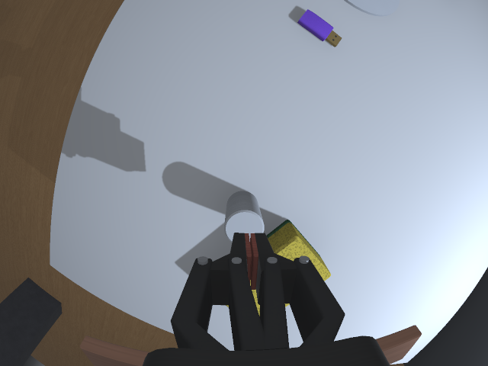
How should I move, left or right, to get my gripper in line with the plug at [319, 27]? right
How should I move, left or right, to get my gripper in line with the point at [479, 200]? right
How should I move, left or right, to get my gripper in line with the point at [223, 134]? left
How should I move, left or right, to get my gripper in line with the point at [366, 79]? right
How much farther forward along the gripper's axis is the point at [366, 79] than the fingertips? around 0.08 metres
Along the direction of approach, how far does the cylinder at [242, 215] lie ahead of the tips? around 0.03 metres
